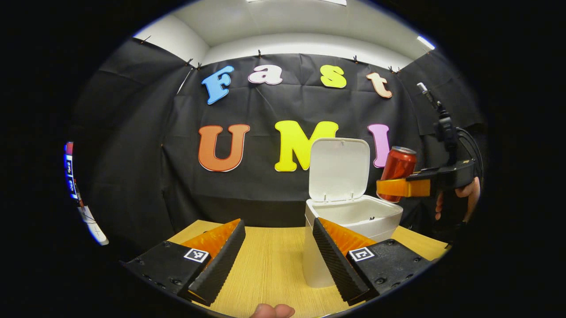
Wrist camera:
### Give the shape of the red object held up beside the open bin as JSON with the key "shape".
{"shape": "cylinder"}

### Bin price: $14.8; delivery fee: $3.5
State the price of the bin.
$14.8

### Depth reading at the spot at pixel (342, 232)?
about 105 mm

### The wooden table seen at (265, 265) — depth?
about 334 mm

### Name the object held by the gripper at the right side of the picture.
It is a red drink can.

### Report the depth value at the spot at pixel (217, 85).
about 694 mm

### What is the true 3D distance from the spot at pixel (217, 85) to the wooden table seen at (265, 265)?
about 1043 mm

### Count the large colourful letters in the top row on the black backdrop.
Four letters

